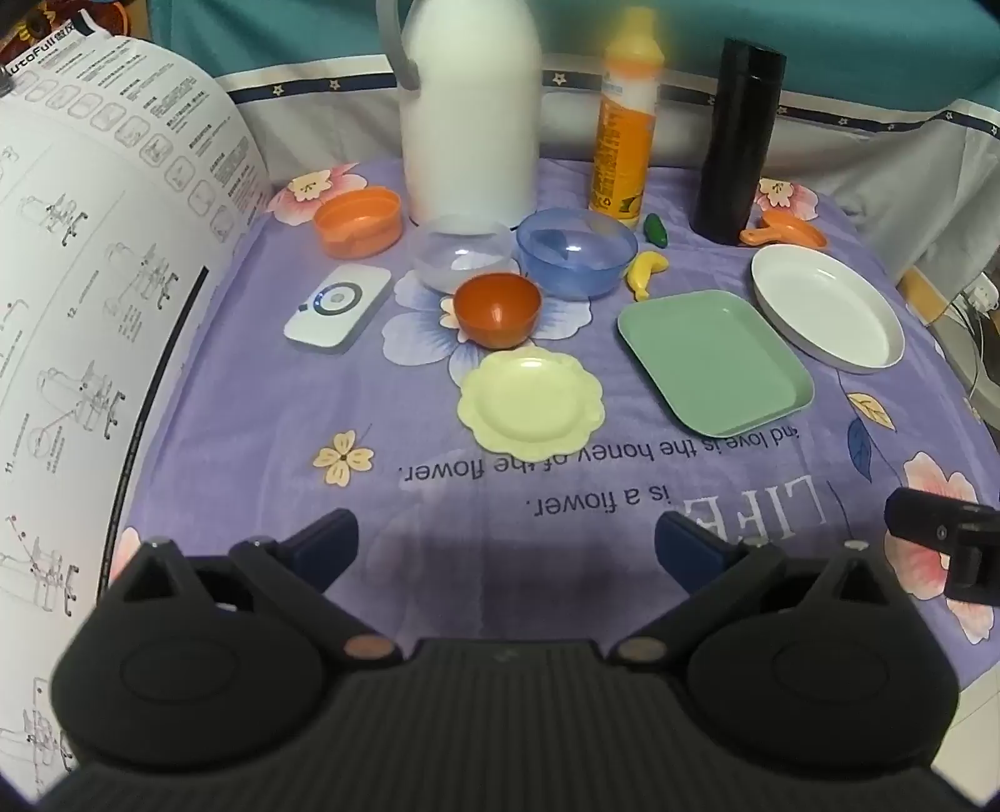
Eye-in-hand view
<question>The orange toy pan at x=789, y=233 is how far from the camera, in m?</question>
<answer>0.458 m.</answer>
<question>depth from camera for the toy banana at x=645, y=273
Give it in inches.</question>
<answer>15.1 in.</answer>
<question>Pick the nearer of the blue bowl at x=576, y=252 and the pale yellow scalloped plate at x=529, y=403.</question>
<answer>The pale yellow scalloped plate.</answer>
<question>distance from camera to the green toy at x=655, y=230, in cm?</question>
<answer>43.0 cm.</answer>
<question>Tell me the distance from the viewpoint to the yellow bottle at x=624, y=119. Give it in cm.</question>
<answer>34.9 cm.</answer>
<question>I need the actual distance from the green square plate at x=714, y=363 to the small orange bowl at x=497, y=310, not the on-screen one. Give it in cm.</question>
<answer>17.4 cm.</answer>
